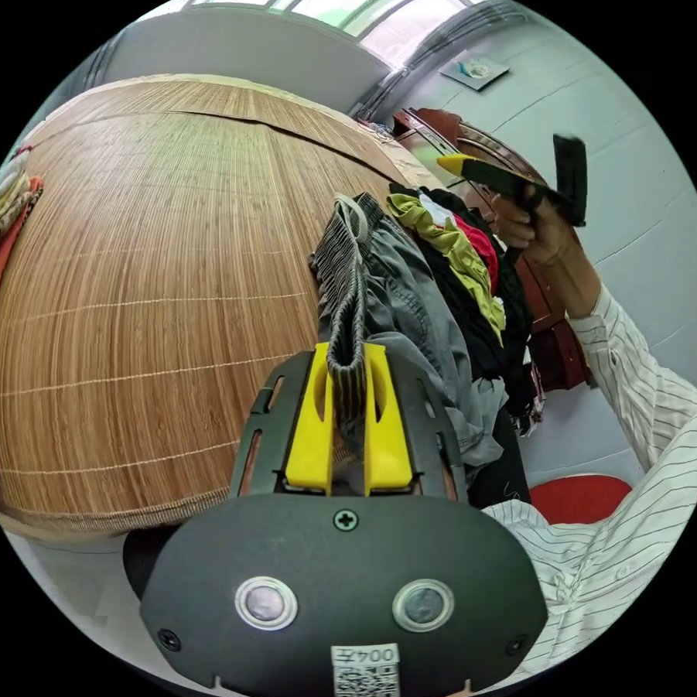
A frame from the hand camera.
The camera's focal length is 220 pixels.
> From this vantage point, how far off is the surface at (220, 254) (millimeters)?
223
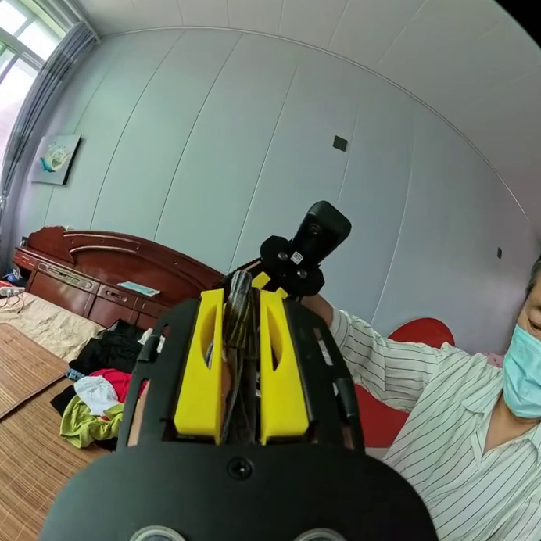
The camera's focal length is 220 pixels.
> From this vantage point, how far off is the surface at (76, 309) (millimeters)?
1152
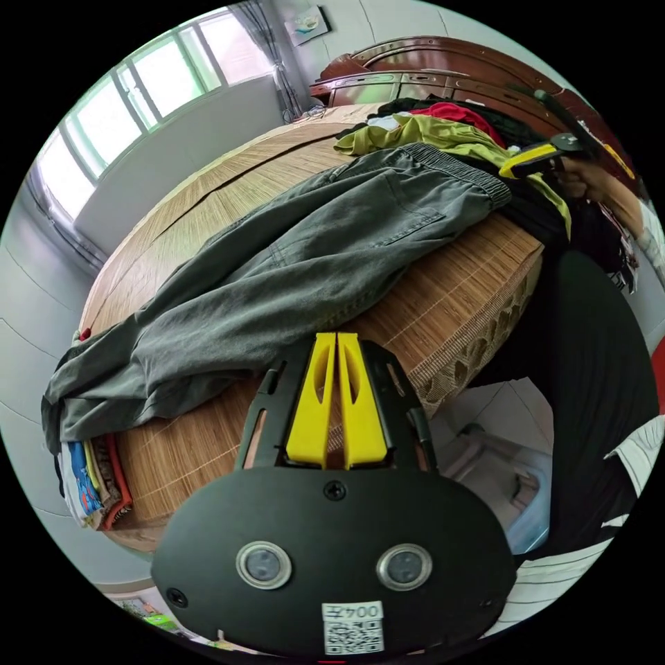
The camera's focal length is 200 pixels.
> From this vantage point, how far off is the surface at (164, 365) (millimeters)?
173
